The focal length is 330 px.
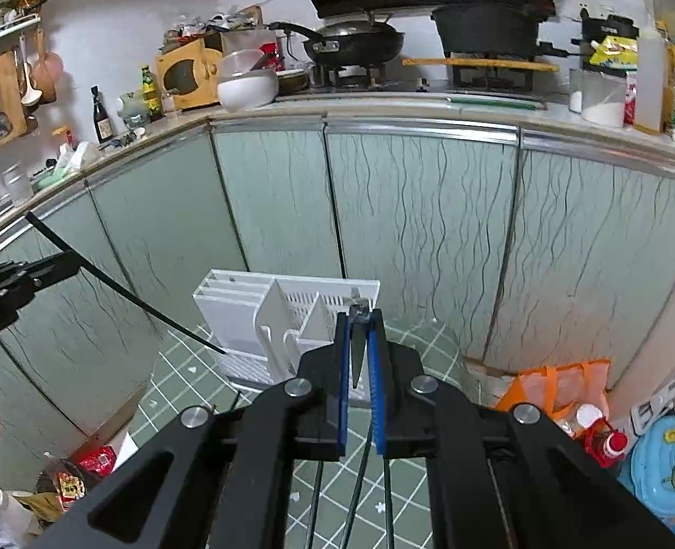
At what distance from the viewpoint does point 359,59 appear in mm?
813

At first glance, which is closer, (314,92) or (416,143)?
(416,143)

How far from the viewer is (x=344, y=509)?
0.341m

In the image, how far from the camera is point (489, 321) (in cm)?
79.8

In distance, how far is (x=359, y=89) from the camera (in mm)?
807

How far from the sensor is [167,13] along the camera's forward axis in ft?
3.431

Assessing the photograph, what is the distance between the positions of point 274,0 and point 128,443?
1674mm

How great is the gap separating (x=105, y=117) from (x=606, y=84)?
1653mm

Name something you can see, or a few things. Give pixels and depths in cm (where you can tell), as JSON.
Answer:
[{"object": "green checked tablecloth", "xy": [411, 492], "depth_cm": 34.8}, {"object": "orange bag", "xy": [551, 384], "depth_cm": 58.0}, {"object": "holder", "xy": [271, 314], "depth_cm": 41.5}, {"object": "blue container", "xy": [670, 471]}]

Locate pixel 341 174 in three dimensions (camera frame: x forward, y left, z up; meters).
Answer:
(0.797, -0.008, 0.247)

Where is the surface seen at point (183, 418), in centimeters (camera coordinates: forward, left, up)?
(7.0, 3.8, -3.6)

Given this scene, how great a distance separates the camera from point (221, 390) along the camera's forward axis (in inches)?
20.10

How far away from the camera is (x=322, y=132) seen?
0.748 metres

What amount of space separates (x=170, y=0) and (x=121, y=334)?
1.494 metres

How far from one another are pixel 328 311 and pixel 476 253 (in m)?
0.437

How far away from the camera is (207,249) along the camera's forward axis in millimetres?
1099

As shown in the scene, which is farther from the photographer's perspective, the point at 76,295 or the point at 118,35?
the point at 118,35
